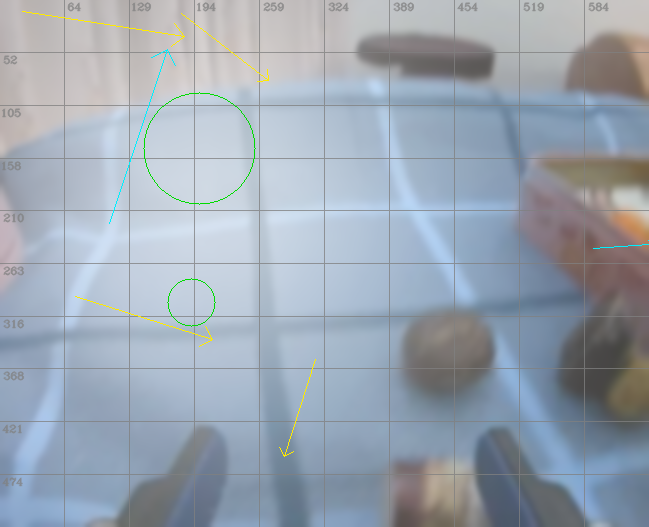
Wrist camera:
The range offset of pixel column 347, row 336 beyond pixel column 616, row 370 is 5.0 centimeters.
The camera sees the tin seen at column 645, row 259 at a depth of 20.2 centimeters.
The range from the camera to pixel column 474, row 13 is 221.0 centimeters.
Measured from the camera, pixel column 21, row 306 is 24.4 centimeters away.
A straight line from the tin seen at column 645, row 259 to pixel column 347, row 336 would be 15.2 centimeters long.
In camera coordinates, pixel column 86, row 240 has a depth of 30.3 centimeters.
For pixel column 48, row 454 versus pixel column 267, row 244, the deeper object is pixel column 267, row 244.
